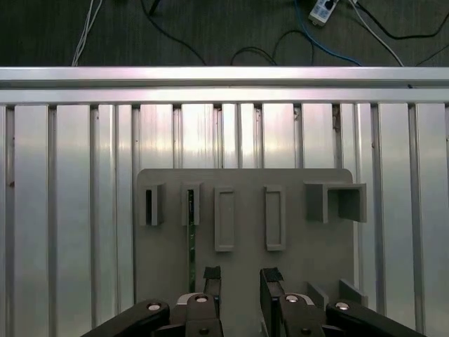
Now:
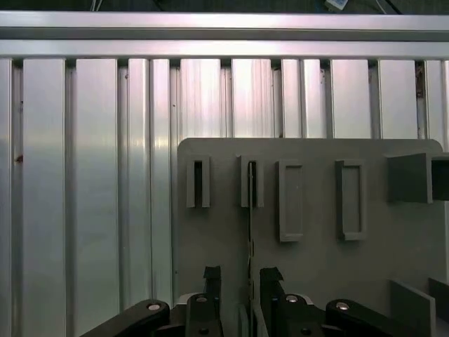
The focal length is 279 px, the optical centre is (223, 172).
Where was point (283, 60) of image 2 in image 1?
[223, 104]
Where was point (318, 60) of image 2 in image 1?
[252, 104]
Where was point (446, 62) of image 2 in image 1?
[358, 104]
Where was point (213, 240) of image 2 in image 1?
[164, 249]
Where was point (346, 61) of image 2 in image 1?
[275, 104]
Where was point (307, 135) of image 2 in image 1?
[242, 165]
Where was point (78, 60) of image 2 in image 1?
[58, 106]
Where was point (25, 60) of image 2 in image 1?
[16, 106]
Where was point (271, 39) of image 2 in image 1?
[214, 86]
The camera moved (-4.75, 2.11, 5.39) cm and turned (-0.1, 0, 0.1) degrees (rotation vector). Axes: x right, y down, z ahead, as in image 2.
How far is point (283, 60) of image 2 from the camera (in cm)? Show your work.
In image 1: (223, 104)
Lens distortion: small
Corrected for the turn = (223, 104) rotated by (0.1, 0, -0.1) degrees = (223, 103)
Disparity in x = 223 - 283 = -60 px
Pixels from centre = 223 - 223 = 0 px
Depth = (focal length * move right - pixels from centre * move ahead) / disparity = (279 * (-4.75) - 0 * 5.39) / (-60) = (-1325.25 - 0) / (-60) = -1325.25 / (-60) = 22.1 cm
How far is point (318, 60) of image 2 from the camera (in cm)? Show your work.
In image 1: (252, 104)
Lens distortion: small
Corrected for the turn = (252, 104) rotated by (0.1, 0, -0.1) degrees = (252, 103)
Disparity in x = 252 - 318 = -66 px
Pixels from centre = 252 - 223 = 29 px
Depth = (focal length * move right - pixels from centre * move ahead) / disparity = (279 * (-4.75) - 29 * 5.39) / (-66) = (-1325.25 - 156.31) / (-66) = -1481.56 / (-66) = 22.4 cm
